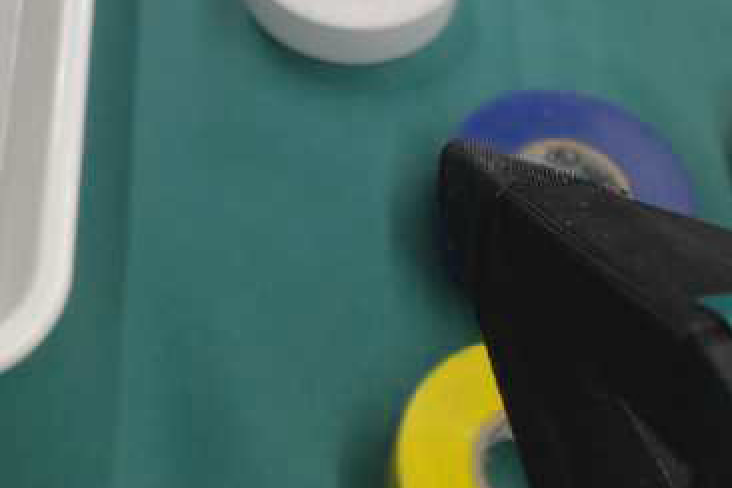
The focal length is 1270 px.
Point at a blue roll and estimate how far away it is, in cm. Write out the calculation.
Pixel: (587, 137)
Endpoints: (488, 104), (686, 173)
Size in pixels = √((686 − 488)² + (173 − 104)²) = 210 px
Physical size ≈ 6.1 cm
Distance from the camera = focal length × physical size ÷ size in pixels = 1270 × 6.1 ÷ 210 = 36.9 cm
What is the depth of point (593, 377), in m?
0.13
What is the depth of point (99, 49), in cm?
41.6
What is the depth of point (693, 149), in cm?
40.3
